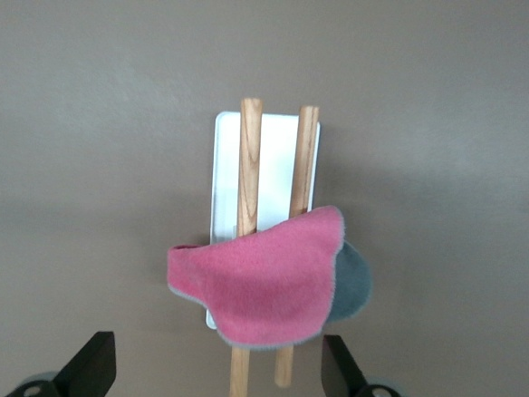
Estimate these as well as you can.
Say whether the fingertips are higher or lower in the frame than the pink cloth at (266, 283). lower
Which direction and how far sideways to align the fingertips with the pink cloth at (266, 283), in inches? right by 1.1
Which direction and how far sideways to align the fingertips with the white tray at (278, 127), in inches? right by 1.9
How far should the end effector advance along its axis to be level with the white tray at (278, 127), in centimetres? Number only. 21.3
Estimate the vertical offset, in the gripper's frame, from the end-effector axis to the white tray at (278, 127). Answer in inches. up by 5.6
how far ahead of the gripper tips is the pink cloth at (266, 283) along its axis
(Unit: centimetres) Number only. 8.9
